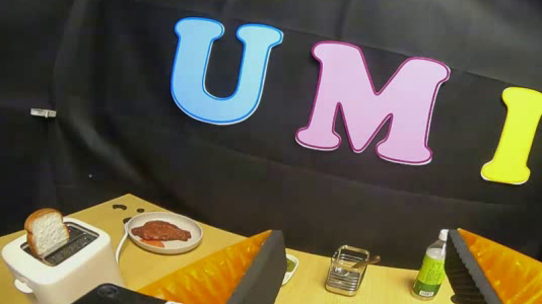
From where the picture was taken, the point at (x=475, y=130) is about 75 centimetres away.
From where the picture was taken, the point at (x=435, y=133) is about 78 centimetres away.
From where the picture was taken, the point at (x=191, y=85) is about 95 centimetres away.
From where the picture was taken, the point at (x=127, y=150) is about 107 centimetres away.
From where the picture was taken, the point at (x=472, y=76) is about 72 centimetres away.
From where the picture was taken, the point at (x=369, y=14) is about 77 centimetres away.
